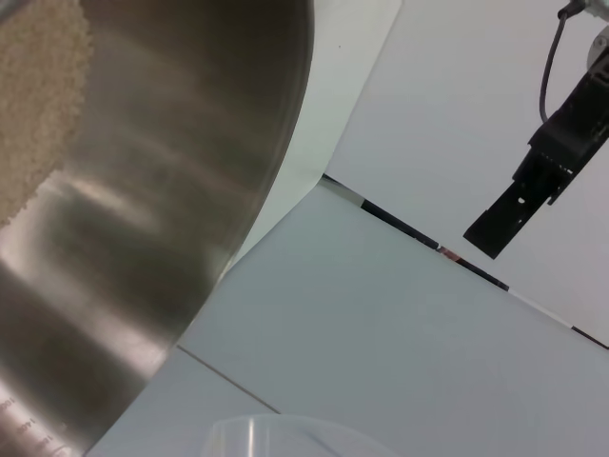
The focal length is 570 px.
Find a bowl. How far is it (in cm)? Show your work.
Position in the image: (161, 190)
Edges: (54, 172), (243, 239)
Apparent size = √((243 − 54)² + (239 − 172)²) = 201 px
Physical size ≈ 9.3 cm
Depth = focal length × physical size / apparent size = 570 × 9.3 / 201 = 26.4 cm
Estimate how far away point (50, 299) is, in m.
0.275
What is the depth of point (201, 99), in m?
0.261
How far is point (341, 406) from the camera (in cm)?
60.9
